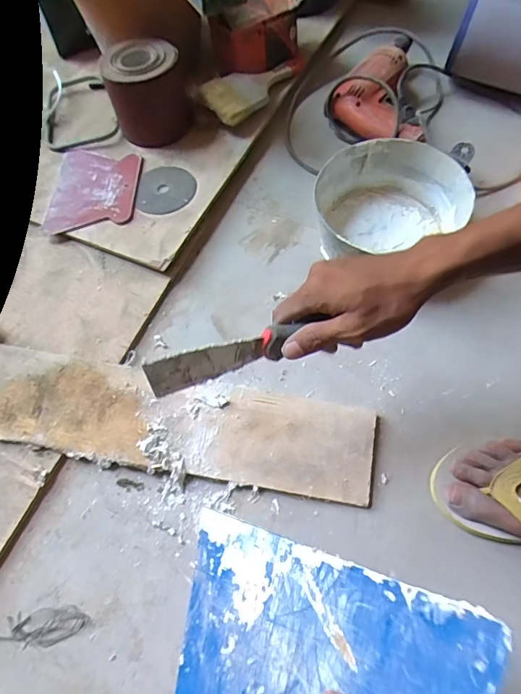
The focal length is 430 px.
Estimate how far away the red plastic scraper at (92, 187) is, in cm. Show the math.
Opposite edges: (43, 230), (142, 158)
True span ≈ 17.8 cm
Span in the image = √((142 - 43)² + (230 - 158)²) = 122 px
Distance from the camera = focal length · true span / span in the image = 430 · 17.8 / 122 = 62.7 cm
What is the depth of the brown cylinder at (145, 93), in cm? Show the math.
Opposite edges: (145, 39), (145, 147)
True span ≈ 16.0 cm
Span in the image = 147 - 39 = 108 px
Distance from the camera = focal length · true span / span in the image = 430 · 16.0 / 108 = 63.7 cm
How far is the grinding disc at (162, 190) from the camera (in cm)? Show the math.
Opposite edges: (137, 191), (196, 191)
True span ≈ 8.5 cm
Span in the image = 196 - 137 = 59 px
Distance from the camera = focal length · true span / span in the image = 430 · 8.5 / 59 = 61.9 cm
